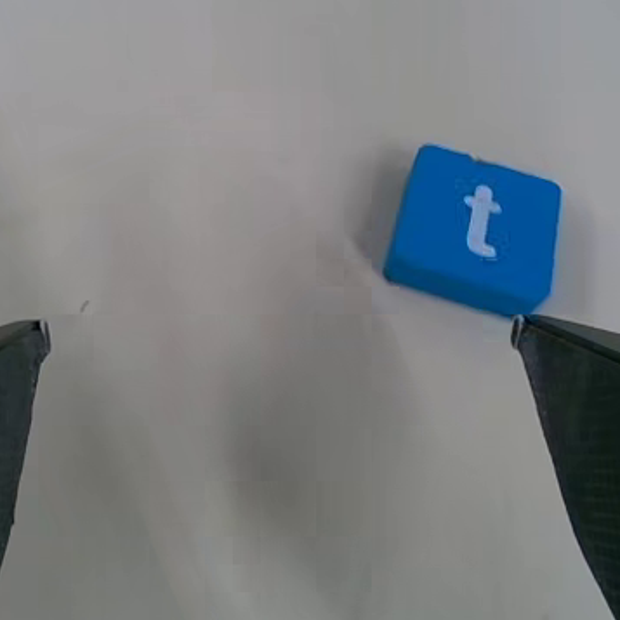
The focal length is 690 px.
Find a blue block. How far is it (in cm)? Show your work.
Location: (474, 238)
Edge pixels: (401, 211), (554, 255)
Span in the image = √((554 - 401)² + (255 - 211)²) = 159 px
True span ≈ 3.2 cm
Distance = focal length · true span / span in the image = 690 · 3.2 / 159 = 13.9 cm
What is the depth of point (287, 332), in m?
0.14
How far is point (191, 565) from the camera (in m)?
0.12
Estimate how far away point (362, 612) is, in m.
0.11
